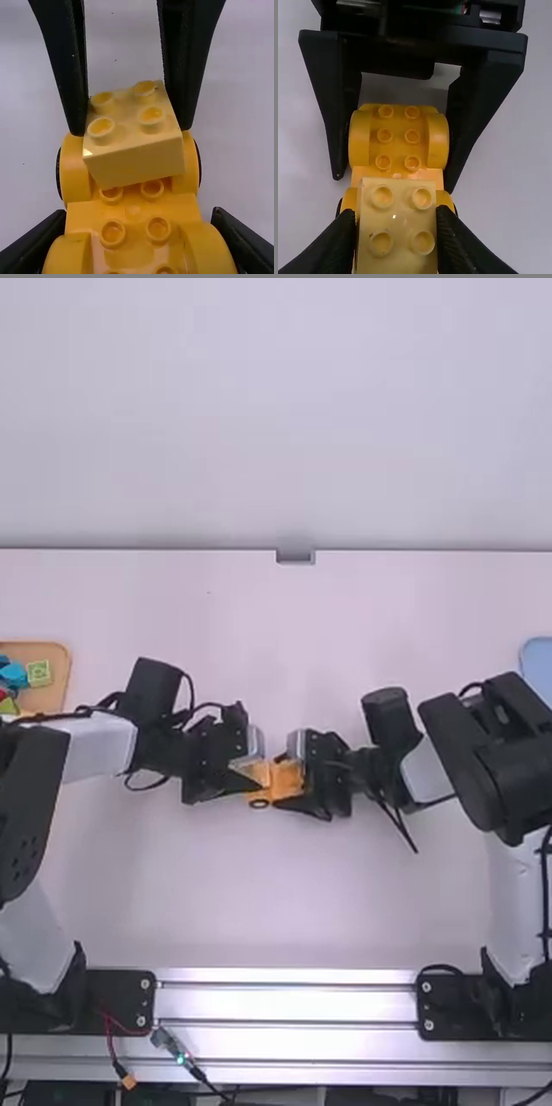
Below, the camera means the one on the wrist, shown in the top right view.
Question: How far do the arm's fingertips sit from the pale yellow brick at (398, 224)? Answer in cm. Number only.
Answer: 0.8

